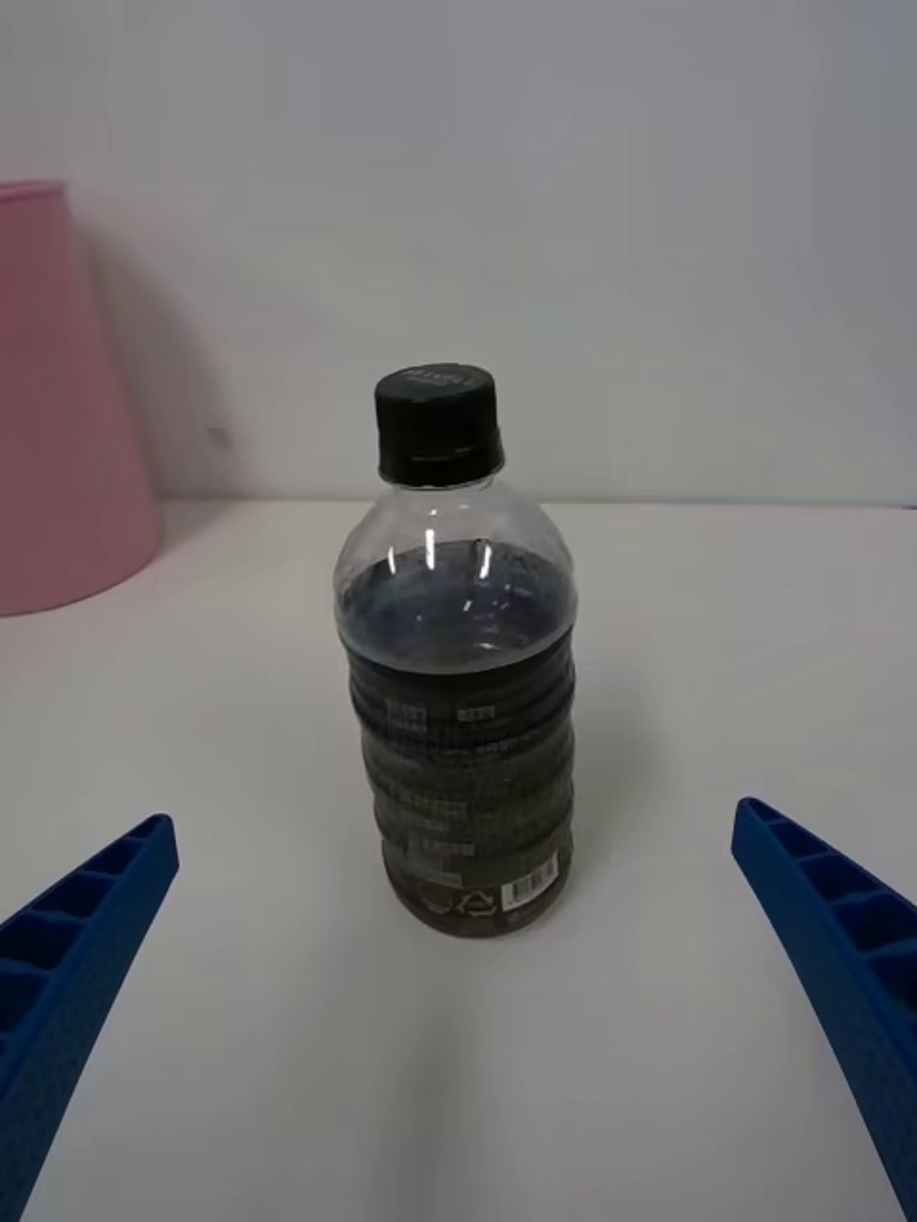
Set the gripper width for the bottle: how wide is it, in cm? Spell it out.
six centimetres
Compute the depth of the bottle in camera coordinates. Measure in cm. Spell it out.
nineteen centimetres
